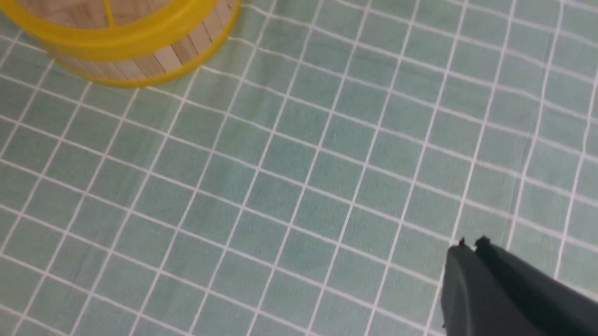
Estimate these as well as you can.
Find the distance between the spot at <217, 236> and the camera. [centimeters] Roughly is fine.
39 cm
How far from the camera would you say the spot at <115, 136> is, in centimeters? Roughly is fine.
42 cm
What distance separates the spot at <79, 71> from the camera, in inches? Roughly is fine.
16 in
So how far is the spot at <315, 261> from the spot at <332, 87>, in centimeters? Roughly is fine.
17 cm
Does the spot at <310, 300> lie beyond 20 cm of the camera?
Yes
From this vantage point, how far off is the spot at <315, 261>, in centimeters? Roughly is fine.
39 cm
